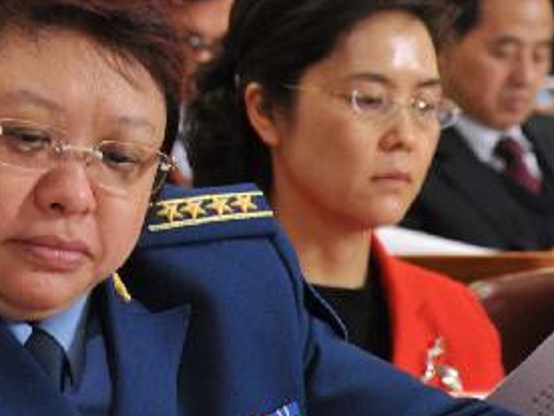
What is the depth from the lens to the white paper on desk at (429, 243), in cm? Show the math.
Edges: (379, 230), (485, 256)
Actual size across the line of sight ≈ 18.5 cm
Size in pixels = √((485 - 379)² + (256 - 230)²) = 109 px
Focal length ≈ 2240 px
Distance from the camera = focal length × actual size / size in pixels = 2240 × 18.5 / 109 = 380.2 cm
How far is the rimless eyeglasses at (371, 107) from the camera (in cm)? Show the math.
Edges: (291, 95), (453, 111)
Actual size across the line of sight ≈ 21.9 cm
Size in pixels = √((453 - 291)² + (111 - 95)²) = 163 px
Distance from the camera = focal length × actual size / size in pixels = 2240 × 21.9 / 163 = 301.0 cm
